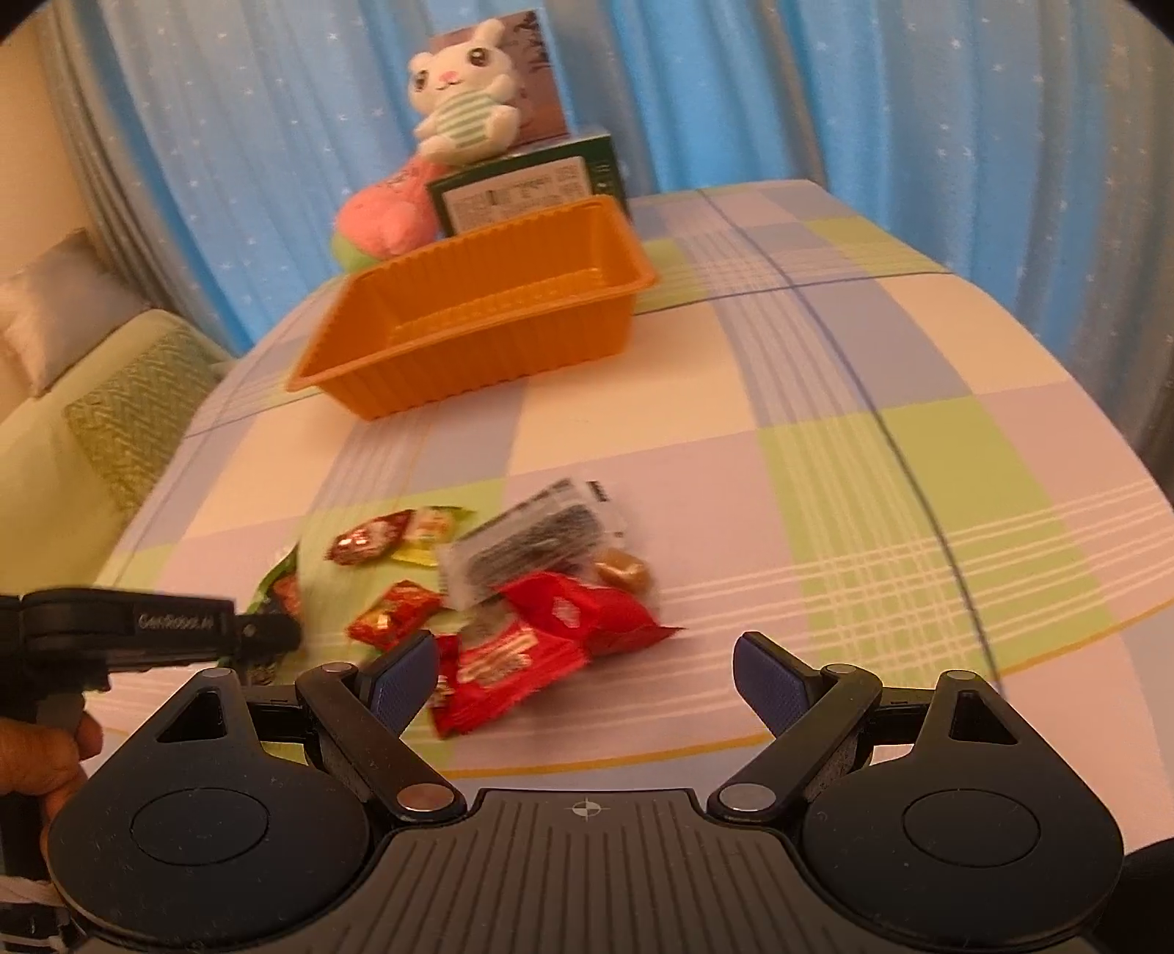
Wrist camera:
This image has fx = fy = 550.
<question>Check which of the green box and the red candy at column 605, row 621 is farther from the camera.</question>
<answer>The green box.</answer>
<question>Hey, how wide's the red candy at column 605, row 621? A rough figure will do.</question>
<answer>2 centimeters.</answer>
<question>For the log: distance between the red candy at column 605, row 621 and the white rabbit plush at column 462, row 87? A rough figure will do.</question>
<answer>57 centimeters.</answer>
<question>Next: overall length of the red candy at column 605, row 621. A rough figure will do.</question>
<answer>6 centimeters.</answer>
